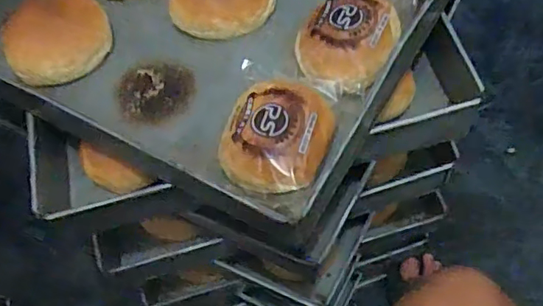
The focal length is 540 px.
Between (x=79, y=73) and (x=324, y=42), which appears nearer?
(x=324, y=42)

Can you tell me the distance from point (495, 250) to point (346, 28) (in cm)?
64.1

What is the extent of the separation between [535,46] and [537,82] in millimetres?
113

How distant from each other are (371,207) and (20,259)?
0.638 metres

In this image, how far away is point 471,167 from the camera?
102.9 cm

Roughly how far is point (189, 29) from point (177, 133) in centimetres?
10.7

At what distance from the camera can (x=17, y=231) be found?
3.065ft

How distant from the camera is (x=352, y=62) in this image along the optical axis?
0.476 meters

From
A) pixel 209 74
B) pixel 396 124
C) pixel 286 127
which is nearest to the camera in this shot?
pixel 286 127

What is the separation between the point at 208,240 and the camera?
596 millimetres

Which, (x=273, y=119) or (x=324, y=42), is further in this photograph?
(x=324, y=42)

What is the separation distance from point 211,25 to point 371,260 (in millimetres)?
435

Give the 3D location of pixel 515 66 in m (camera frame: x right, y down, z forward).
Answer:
(0.533, -0.186, 1.177)

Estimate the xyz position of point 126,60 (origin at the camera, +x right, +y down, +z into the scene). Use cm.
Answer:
(-14.2, -8.9, 54.4)

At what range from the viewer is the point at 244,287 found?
0.709 m

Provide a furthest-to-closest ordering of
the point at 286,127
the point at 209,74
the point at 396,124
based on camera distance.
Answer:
the point at 209,74 → the point at 396,124 → the point at 286,127

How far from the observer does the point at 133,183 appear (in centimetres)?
51.2

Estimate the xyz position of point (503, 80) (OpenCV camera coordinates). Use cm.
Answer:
(50.3, -15.4, 116.6)

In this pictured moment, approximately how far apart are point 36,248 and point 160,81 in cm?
57.4

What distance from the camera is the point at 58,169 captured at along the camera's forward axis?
53.1 cm

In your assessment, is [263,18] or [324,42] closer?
[324,42]

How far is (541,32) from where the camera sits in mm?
1250

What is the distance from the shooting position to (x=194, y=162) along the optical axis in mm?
474
